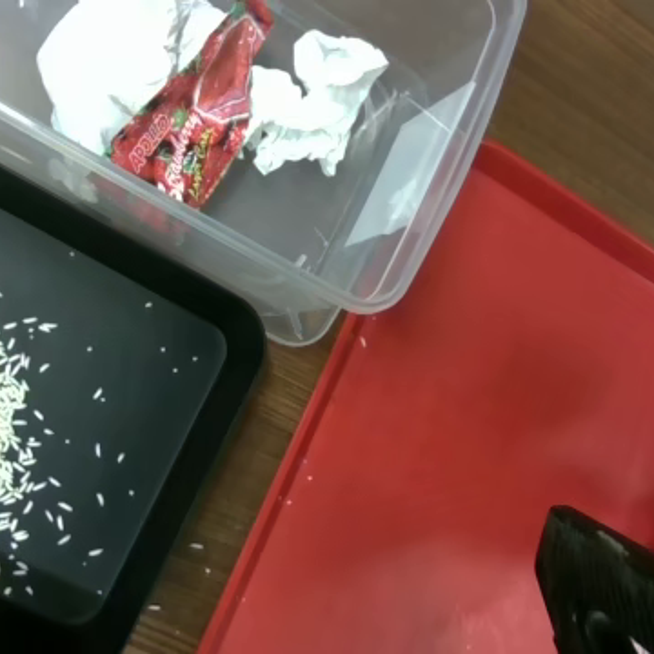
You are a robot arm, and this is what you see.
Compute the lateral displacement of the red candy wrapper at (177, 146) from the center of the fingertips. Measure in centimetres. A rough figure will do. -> 4cm to the left.
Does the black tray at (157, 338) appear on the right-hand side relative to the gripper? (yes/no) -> No.
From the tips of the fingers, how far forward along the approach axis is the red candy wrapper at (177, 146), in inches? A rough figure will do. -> 9in.
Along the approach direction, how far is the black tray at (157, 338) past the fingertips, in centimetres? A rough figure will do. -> 20cm.
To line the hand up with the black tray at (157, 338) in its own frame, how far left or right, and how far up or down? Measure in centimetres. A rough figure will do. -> 5cm to the left, 7cm down.
